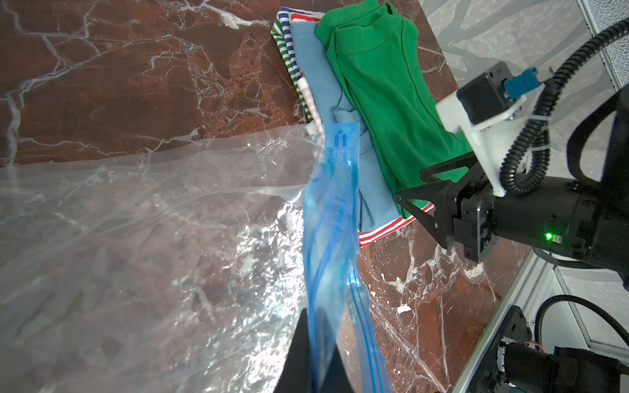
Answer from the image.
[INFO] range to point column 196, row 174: 243 mm.
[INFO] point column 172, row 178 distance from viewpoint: 233 mm.
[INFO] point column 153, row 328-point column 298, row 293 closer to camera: Point column 153, row 328.
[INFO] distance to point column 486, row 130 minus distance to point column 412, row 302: -168 mm.
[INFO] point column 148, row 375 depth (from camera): 200 mm.
